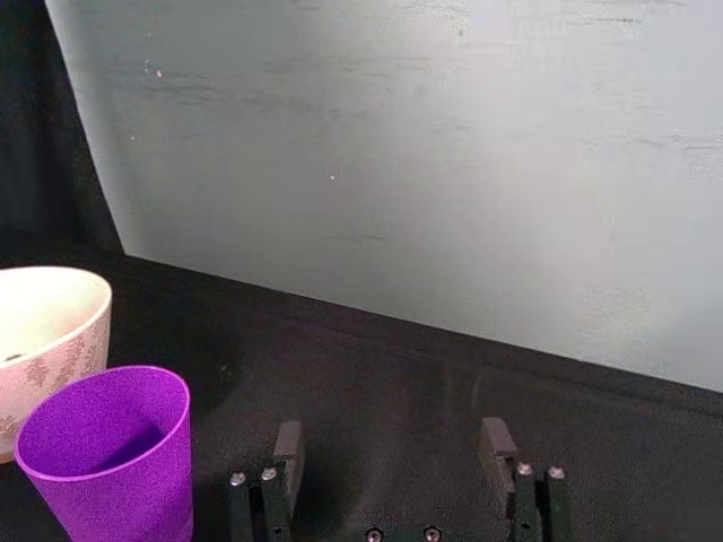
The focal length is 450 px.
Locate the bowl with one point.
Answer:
[58,338]

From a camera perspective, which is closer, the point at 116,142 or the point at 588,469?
the point at 588,469

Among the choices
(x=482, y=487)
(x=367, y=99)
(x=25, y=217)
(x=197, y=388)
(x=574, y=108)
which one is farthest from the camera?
(x=25, y=217)

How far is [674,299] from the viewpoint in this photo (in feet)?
1.99

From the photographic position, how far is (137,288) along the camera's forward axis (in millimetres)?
452

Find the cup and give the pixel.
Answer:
[112, 463]

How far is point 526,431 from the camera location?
298mm

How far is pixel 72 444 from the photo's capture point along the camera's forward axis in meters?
0.21

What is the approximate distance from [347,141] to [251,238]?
0.27 metres

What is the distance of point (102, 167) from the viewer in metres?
0.89

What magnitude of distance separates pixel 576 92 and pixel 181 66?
23.90 inches

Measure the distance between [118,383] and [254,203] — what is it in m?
0.61

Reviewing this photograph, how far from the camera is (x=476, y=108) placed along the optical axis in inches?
23.49

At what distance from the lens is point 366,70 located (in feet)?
2.06

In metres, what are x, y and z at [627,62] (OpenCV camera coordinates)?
(0.313, -0.245, 0.516)

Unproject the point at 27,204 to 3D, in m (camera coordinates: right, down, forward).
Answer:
(-0.610, -0.122, 0.807)

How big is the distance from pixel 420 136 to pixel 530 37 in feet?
0.59

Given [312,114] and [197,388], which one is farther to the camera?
[312,114]

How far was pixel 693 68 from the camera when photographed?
49.8cm
